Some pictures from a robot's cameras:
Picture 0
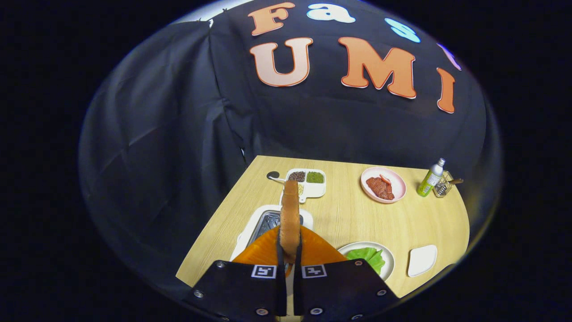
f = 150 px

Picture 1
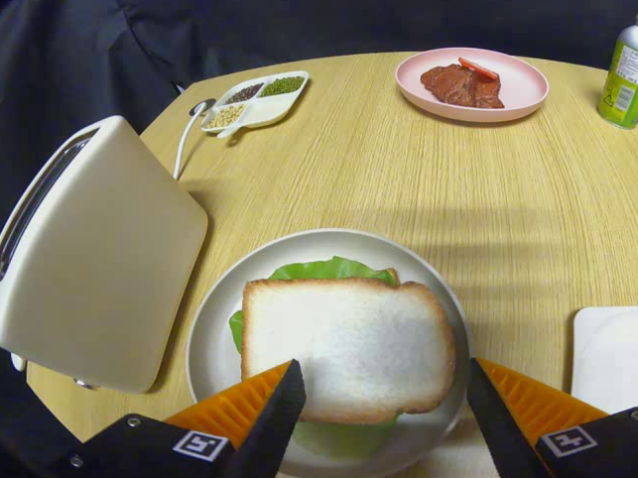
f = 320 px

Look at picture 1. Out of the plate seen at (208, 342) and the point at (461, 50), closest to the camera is the plate seen at (208, 342).
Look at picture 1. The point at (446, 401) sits 6.5 inches from the camera.
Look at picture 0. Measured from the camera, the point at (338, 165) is 26.4 inches away.
